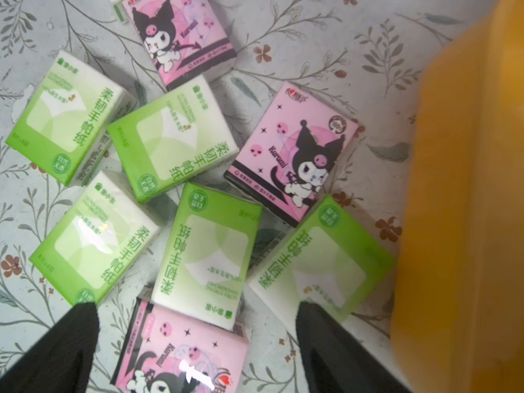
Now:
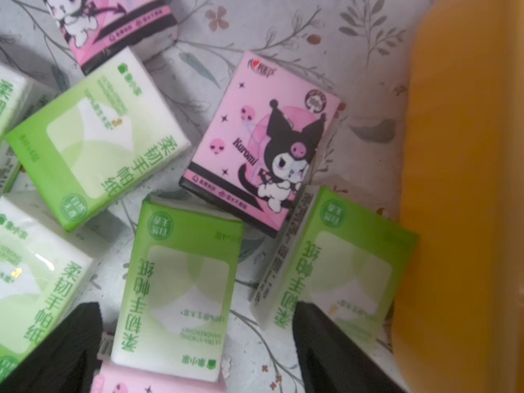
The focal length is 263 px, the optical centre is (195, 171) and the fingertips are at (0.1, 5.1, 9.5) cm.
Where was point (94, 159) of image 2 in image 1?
[167, 152]
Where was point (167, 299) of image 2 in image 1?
[198, 257]
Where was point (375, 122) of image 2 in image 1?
[390, 144]
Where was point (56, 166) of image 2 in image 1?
[139, 153]
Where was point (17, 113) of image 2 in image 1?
[113, 112]
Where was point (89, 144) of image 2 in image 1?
[165, 140]
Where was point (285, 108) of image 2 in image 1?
[312, 127]
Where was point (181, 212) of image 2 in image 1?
[215, 192]
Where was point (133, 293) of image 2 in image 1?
[173, 249]
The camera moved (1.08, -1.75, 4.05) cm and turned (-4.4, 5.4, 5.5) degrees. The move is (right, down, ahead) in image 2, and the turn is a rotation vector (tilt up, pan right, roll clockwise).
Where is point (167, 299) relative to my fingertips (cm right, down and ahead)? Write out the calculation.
Match in image 1: (198, 257)
Lens distortion: small
Corrected for the turn = (198, 257) rotated by (4.4, -5.4, -5.5) degrees = (181, 236)
Parallax in y = 236 - 299 = -63 px
Pixels from centre = 236 - 171 = 65 px
Depth = (focal length * move down - pixels from centre * move ahead) / parallax = (263 * (-1.75) - 65 * 4.05) / (-63) = (-460.25 - 263.25) / (-63) = -723.5 / (-63) = 11.5 cm
Right of the camera: about -1.2 cm
Down from the camera: about 5.2 cm
Offset = (right, down, depth) - fingertips = (-1.2, 5.2, 11.5) - (0.1, 5.1, 9.5) = (-1.3, 0.1, 2.0) cm
Would the fingertips close on that exact spot? no
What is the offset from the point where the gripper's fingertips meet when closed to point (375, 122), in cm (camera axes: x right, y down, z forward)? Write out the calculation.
Match in image 1: (390, 144)
Lens distortion: small
Corrected for the turn = (390, 144) rotated by (4.4, -5.4, -5.5) degrees = (352, 109)
Parallax in x = 352 - 375 = -23 px
Pixels from centre = 352 - 195 = 157 px
Depth = (focal length * move right - pixels from centre * move ahead) / parallax = (263 * 1.08 - 157 * 4.05) / (-23) = (284.04 - 635.85) / (-23) = -351.81 / (-23) = 15.3 cm
Right of the camera: about 10.5 cm
Down from the camera: about -2.7 cm
Offset = (right, down, depth) - fingertips = (10.5, -2.7, 15.3) - (0.1, 5.1, 9.5) = (10.4, -7.8, 5.8) cm
Would the fingertips close on that exact spot? no
